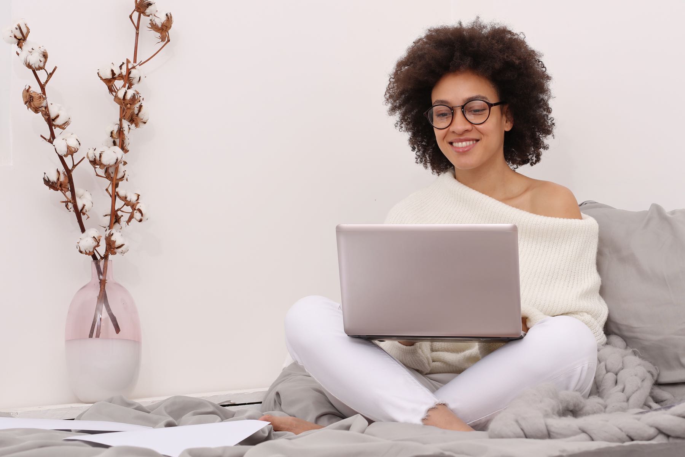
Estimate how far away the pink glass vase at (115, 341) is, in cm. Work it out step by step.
Edges: (101, 261), (101, 400)
Actual size ≈ 27.1 cm
Size in the image = 400 - 261 = 139 px
Focal length ≈ 1660 px
Depth = focal length * actual size / size in the image = 1660 * 27.1 / 139 = 323.6 cm
